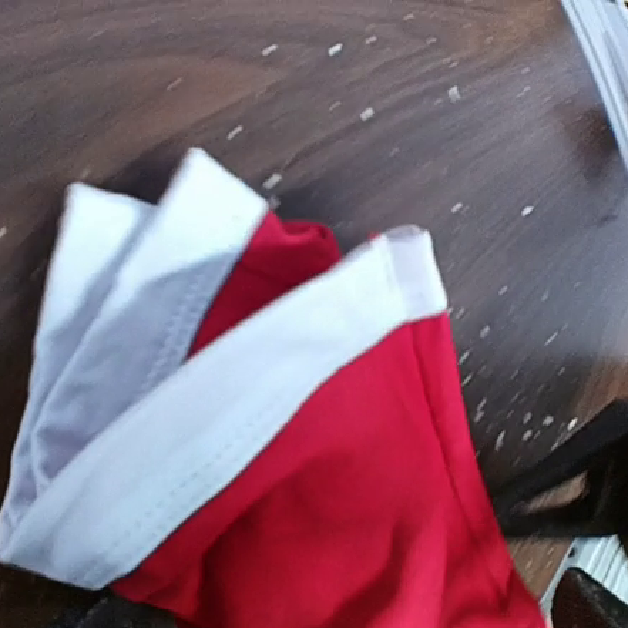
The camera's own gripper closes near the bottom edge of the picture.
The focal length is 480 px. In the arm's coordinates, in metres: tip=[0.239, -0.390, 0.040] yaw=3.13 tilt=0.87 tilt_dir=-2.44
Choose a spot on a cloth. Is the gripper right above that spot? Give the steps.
Cloth: pixel (242, 452)
Going straight down, the gripper lands at: (309, 580)
Offset right in the picture: about -0.015 m
Offset up in the picture: about 0.032 m
Picture right, in the arm's axes = (cos(yaw), sin(yaw)) = (cos(3.13), sin(3.13)) = (-1.000, 0.012)
Picture up, in the arm's axes = (-sin(yaw), cos(yaw)) = (-0.012, -1.000)
Move = offset right * picture right + offset up * picture up = -0.015 * (-1.000, 0.012) + 0.032 * (-0.012, -1.000) = (0.015, -0.032) m
Goal = tip + move = (0.239, -0.390) + (0.015, -0.032) = (0.254, -0.422) m
Distance to move = sqrt(0.015^2 + (-0.032)^2) = 0.035 m
Lined up (within 0.02 m)? 0.035 >= 0.02, so no
